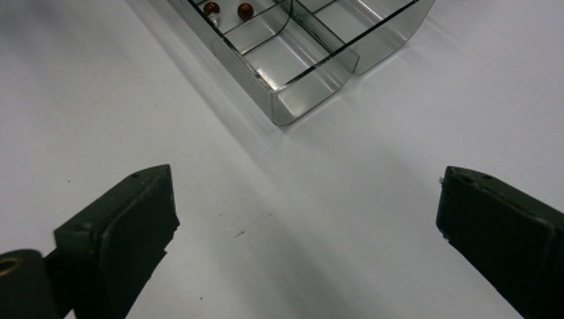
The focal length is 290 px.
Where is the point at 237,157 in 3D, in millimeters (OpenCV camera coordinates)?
(-26, -1, 171)

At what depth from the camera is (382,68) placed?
19.3cm

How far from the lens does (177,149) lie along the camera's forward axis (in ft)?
0.568

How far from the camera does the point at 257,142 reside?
174 millimetres

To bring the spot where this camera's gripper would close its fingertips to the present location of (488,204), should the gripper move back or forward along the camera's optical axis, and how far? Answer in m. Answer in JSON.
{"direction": "back", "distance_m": 0.039}

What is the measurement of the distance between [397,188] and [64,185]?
191 millimetres

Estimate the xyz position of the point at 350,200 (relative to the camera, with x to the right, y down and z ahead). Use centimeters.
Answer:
(3.9, 2.3, 16.2)

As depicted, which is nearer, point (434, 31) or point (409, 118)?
point (409, 118)

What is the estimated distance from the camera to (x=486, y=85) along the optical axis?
18.8cm

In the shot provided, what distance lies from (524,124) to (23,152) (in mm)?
307

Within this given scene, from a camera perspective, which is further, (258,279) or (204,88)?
(204,88)

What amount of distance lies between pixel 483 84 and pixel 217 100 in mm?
174

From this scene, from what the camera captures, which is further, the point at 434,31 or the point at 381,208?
the point at 434,31

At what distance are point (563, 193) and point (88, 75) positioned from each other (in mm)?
300

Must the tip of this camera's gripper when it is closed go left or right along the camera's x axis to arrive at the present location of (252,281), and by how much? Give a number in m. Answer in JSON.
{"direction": "left", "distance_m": 0.024}

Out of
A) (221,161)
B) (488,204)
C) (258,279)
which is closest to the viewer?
(488,204)

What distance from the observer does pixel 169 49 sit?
20.0 centimetres

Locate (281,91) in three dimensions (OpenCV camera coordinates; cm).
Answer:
(0.0, -3.1, 13.4)

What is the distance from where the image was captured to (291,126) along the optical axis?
0.178m

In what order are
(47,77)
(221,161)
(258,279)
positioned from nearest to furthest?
(258,279) < (221,161) < (47,77)

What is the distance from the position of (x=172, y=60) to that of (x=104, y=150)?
2.91 inches

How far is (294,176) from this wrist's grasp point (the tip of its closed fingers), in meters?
0.055

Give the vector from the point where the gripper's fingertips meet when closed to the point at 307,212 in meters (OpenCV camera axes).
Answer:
(0.006, 0.023, 0.047)

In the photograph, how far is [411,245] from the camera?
0.153m

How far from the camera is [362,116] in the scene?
181 millimetres

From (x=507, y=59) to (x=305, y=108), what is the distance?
14.7 centimetres

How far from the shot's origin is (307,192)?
6.44 inches
